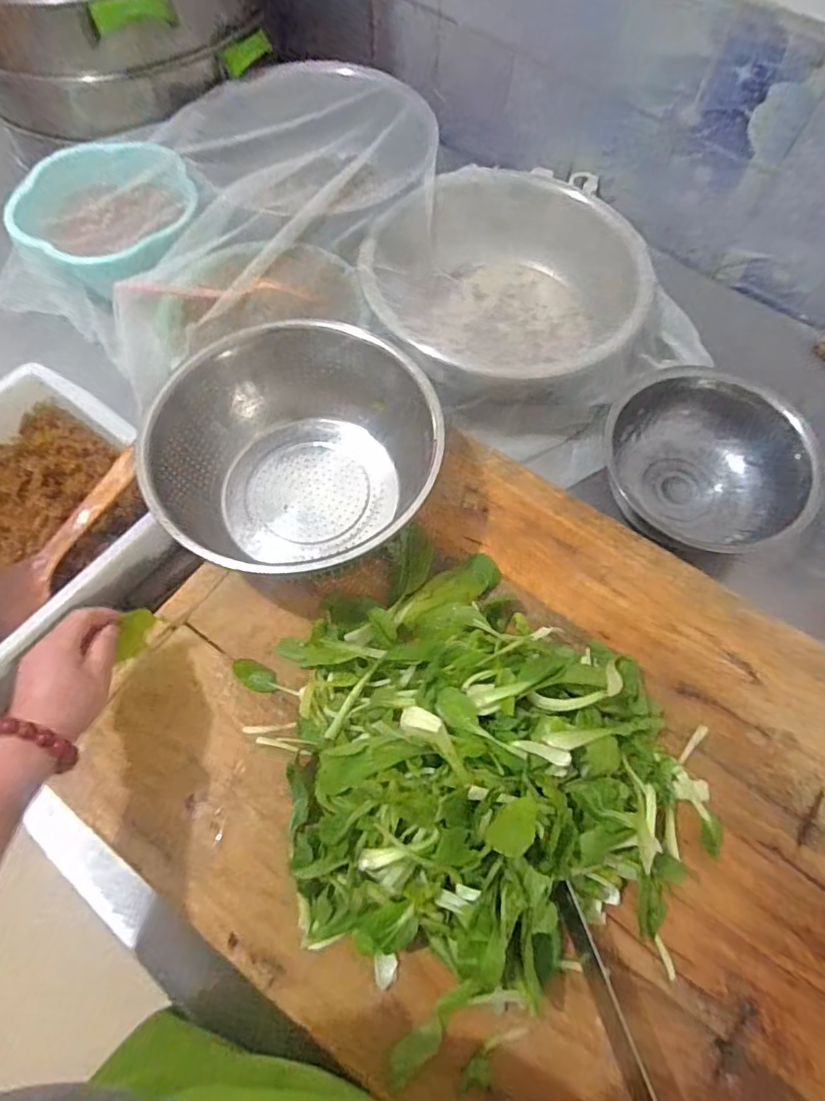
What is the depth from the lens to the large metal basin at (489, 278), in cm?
76.5
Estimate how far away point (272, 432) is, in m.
0.523
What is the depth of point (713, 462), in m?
0.637
